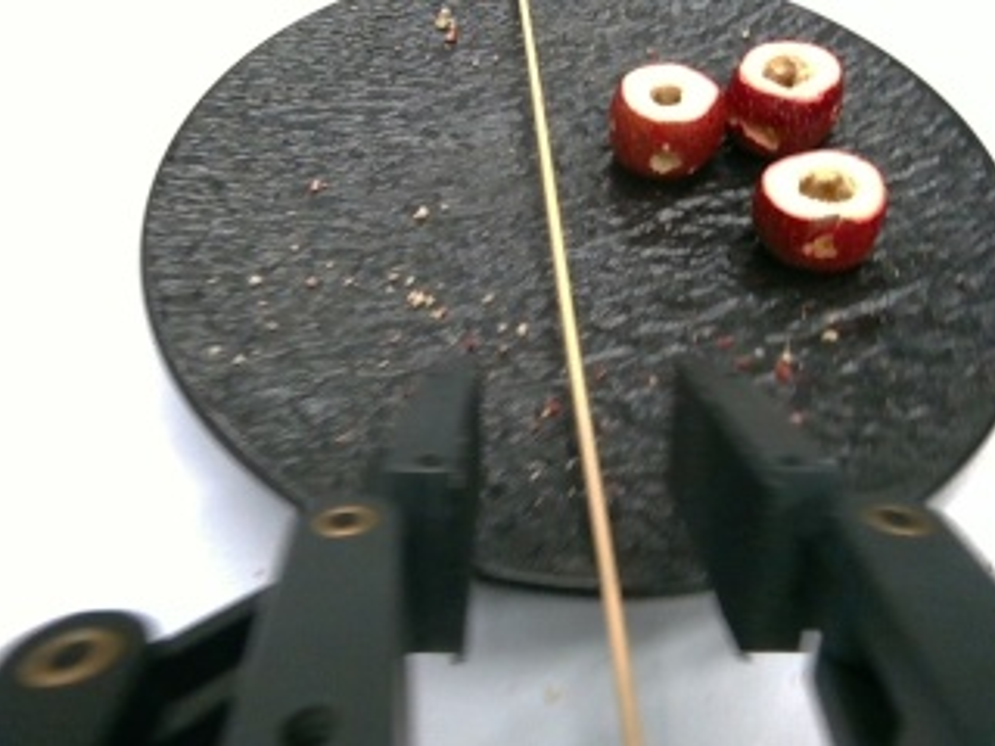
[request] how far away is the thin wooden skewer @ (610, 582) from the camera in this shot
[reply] about 112 mm
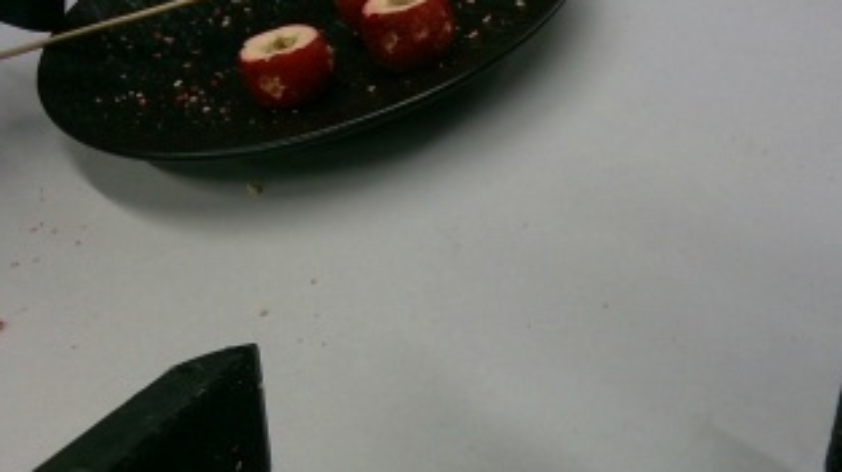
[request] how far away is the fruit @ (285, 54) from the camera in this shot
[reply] about 177 mm
